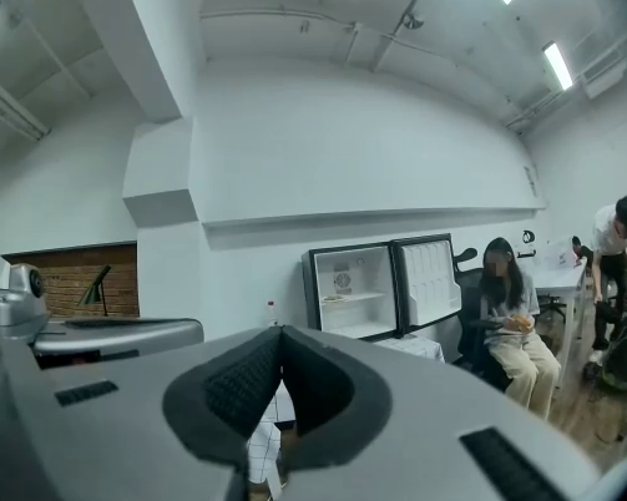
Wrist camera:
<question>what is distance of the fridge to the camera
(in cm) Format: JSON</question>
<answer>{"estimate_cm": 106.4}</answer>
